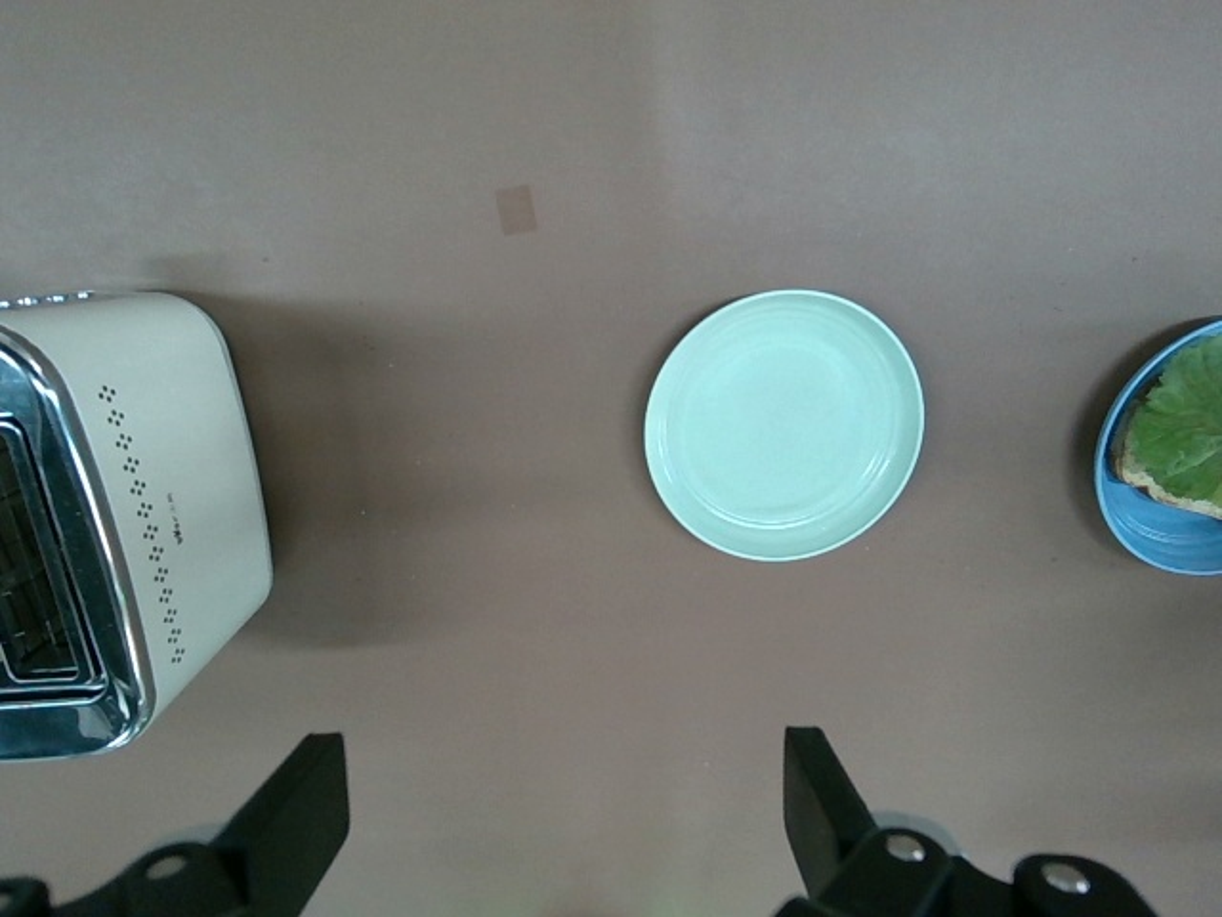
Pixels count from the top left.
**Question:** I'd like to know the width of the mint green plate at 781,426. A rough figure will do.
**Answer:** 8 inches.

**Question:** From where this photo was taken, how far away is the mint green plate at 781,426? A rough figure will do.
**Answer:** 21 inches.

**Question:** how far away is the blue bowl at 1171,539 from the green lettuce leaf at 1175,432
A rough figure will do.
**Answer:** 4 inches.

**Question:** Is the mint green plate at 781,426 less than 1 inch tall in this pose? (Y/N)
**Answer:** Y.

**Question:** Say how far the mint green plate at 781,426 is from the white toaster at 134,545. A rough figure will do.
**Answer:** 16 inches.

